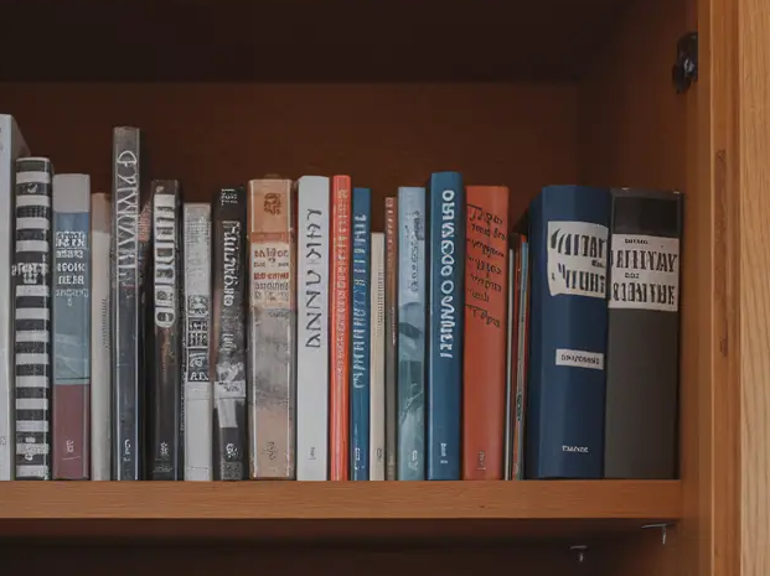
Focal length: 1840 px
- teleop here, will the navy blue book @ column 445, row 325 fit between the pads at 1 cm open? Return JSON.
- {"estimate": false}
- how big is the navy blue book @ column 445, row 325 lengthwise
(Unit: centimetres) Return JSON.
- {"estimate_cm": 22}
